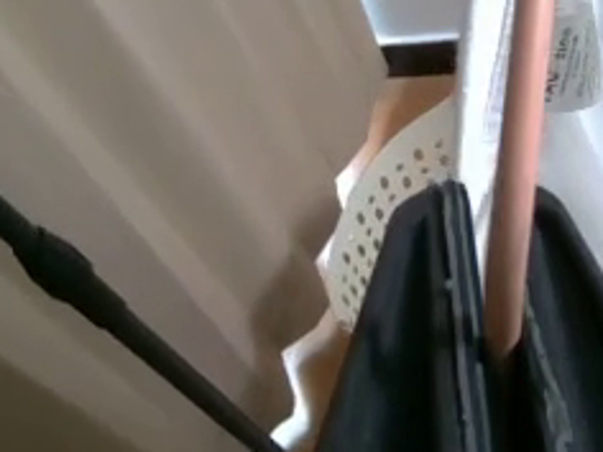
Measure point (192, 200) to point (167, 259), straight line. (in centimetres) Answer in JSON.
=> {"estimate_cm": 8.8}
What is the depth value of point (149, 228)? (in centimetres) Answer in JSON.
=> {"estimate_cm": 100.7}
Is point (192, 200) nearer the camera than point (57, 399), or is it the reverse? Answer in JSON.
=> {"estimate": "point (57, 399)"}
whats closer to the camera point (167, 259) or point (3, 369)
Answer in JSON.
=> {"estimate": "point (3, 369)"}
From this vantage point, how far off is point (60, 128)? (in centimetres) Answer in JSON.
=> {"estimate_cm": 87.5}
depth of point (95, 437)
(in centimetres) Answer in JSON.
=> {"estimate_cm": 98.2}
